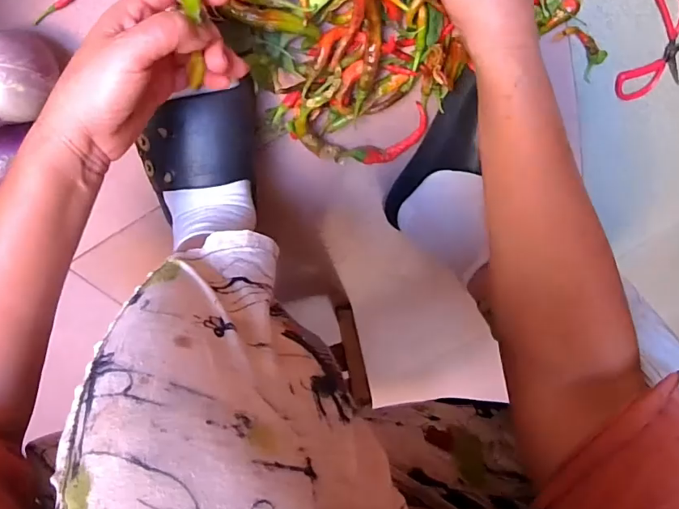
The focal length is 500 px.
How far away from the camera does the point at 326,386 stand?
196 millimetres

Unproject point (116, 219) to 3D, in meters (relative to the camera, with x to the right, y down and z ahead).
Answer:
(-0.226, -0.034, 0.471)

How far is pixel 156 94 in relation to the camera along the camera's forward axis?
28.4cm

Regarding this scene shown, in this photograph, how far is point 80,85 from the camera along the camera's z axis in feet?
0.733

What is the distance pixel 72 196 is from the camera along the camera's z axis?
250 millimetres

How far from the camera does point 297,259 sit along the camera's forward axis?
70.0cm

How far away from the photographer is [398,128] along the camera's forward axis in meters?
0.521

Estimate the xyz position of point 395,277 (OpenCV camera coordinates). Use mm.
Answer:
(252, 103, 2231)

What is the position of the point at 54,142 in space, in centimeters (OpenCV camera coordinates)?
(-15.1, -5.8, 23.0)

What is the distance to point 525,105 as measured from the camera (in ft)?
0.848

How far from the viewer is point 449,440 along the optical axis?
15.45 inches

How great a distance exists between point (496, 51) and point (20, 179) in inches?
10.78

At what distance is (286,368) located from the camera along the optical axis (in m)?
0.192
